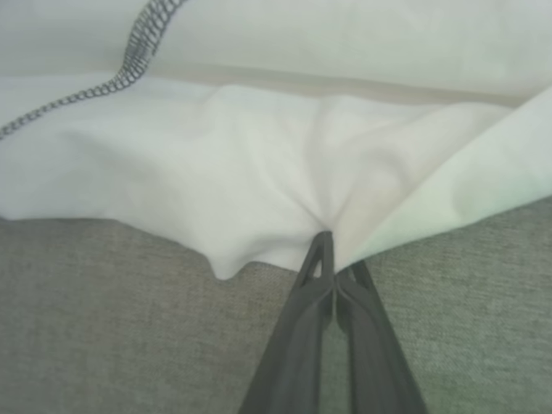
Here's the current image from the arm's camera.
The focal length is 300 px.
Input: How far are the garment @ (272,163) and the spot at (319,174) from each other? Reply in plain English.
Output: The 3D distance between the garment @ (272,163) and the spot at (319,174) comes to 1.6 centimeters.
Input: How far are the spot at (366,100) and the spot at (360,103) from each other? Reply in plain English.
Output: The 3D distance between the spot at (366,100) and the spot at (360,103) comes to 0.2 centimeters.
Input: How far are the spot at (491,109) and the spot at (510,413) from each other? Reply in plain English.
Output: The 3D distance between the spot at (491,109) and the spot at (510,413) comes to 9.5 centimeters.
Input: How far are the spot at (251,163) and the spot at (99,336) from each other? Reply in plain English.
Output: The 3D distance between the spot at (251,163) and the spot at (99,336) comes to 8.3 centimeters.
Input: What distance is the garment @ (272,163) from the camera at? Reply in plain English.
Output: Relative to the camera, the garment @ (272,163) sits at a depth of 10.4 centimeters.
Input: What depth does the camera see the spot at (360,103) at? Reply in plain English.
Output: The z-distance from the camera to the spot at (360,103) is 9.9 centimeters.
